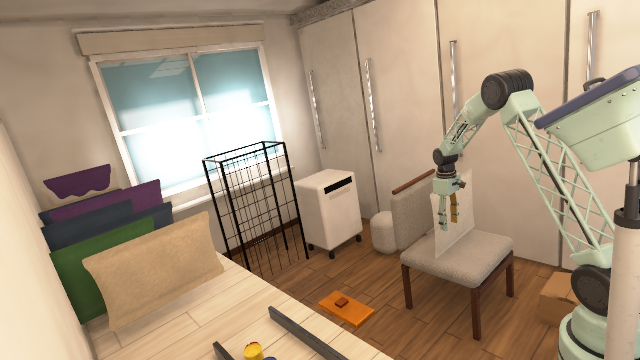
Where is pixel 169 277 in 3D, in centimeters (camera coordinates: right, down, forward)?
(-70.7, 45.8, 160.6)

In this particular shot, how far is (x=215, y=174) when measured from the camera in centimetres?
385.2

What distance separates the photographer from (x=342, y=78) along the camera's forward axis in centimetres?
397.2

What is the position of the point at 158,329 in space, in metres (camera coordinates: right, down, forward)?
(-0.748, 0.693, 1.585)

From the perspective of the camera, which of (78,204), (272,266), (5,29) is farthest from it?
(272,266)

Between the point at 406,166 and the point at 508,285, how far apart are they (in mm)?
1522

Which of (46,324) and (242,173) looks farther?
(242,173)

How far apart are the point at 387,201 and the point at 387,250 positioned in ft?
2.482

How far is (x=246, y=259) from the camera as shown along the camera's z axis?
3197mm

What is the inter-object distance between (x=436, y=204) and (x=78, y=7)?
3.017 metres

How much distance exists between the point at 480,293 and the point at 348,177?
69.56 inches

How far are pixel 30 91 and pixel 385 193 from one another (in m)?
3.486

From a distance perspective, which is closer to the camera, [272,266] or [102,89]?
[102,89]

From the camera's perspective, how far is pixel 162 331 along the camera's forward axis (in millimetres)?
1566

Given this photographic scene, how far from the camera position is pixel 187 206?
356.8 cm

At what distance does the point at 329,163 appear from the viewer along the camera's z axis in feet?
15.209

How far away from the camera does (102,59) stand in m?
3.011

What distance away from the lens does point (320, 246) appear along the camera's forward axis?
3.665 m

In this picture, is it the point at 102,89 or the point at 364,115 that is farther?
the point at 364,115

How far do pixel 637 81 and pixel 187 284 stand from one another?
176.9cm

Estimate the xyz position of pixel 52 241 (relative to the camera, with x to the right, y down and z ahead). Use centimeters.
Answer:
(-133.8, 30.8, 171.0)

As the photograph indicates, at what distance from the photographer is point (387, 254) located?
3561 mm

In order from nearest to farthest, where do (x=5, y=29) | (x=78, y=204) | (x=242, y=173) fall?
(x=78, y=204) → (x=5, y=29) → (x=242, y=173)
